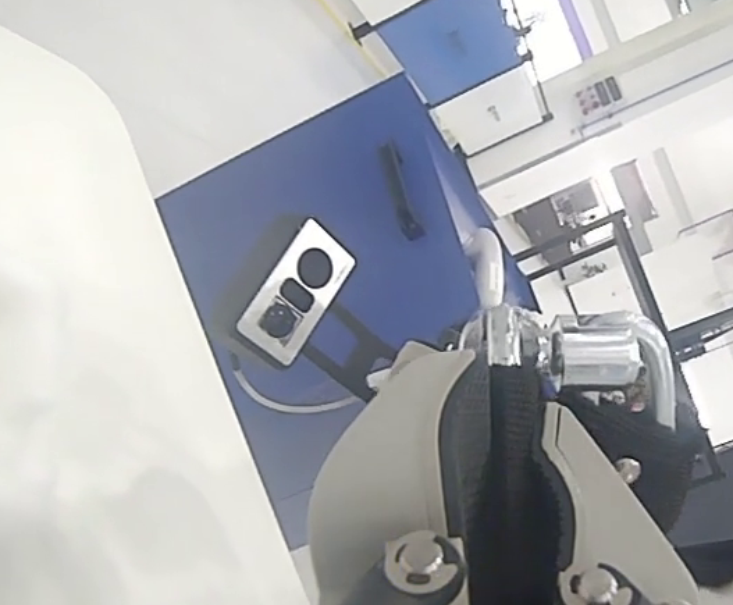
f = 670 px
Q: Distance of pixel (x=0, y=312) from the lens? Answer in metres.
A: About 0.434 metres.
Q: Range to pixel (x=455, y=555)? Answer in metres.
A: About 0.088 metres.
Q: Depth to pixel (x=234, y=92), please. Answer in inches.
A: About 106.4 inches.
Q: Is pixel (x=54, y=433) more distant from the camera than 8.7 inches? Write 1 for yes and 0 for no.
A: 1
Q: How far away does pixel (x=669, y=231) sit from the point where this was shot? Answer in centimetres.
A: About 679.4 centimetres.
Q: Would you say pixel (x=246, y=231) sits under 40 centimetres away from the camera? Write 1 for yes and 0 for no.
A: 0
